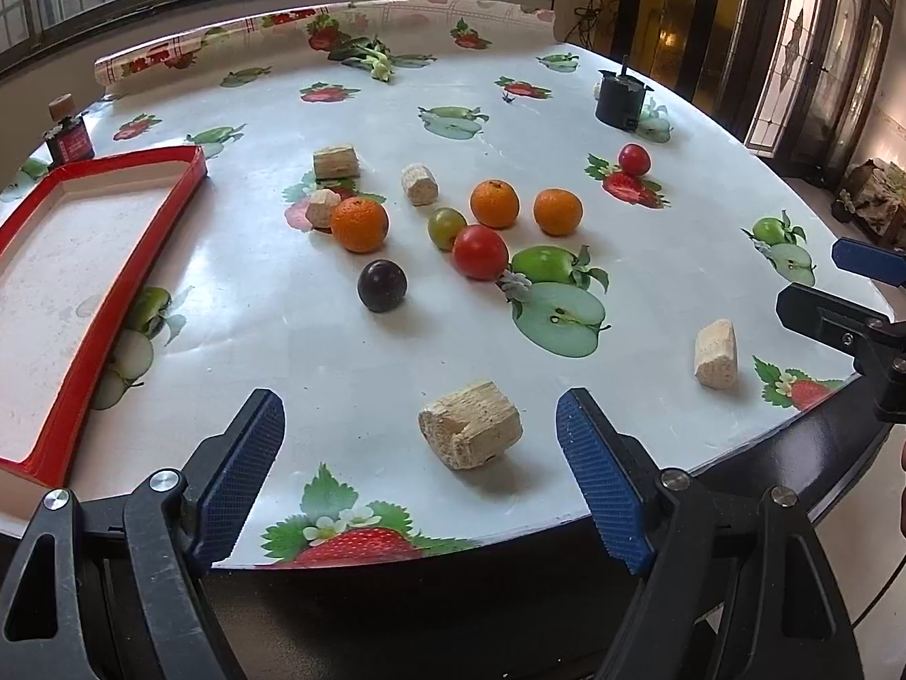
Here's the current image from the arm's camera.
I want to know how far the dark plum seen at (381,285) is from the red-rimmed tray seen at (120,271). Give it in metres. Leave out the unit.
0.159
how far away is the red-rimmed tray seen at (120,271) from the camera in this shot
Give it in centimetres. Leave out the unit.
20.6
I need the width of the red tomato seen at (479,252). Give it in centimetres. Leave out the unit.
3.5
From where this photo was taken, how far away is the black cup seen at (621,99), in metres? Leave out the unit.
0.427
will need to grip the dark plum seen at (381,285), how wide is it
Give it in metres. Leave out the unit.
0.027
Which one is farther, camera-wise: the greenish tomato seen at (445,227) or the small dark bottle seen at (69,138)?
small dark bottle
